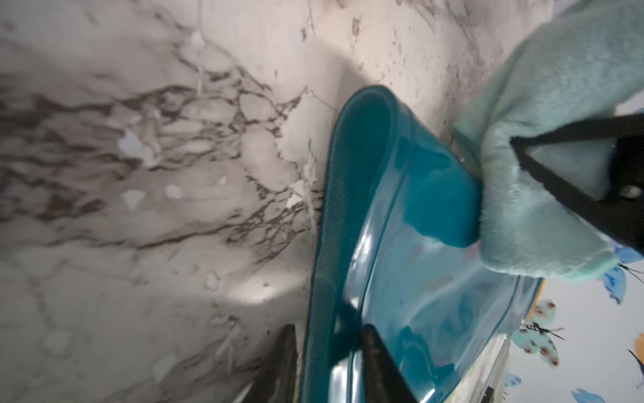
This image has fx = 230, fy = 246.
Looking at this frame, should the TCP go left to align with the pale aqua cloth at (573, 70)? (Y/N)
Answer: N
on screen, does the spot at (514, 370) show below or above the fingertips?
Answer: The spot at (514, 370) appears below the fingertips in the 2D image.
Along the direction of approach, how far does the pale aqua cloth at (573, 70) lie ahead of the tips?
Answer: Still 7.0 centimeters.
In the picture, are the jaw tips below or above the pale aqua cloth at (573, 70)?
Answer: The jaw tips appear below the pale aqua cloth at (573, 70) in the picture.
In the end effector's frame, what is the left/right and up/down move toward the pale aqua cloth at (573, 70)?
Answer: It's 12.8 centimeters to the right and 9.4 centimeters up.
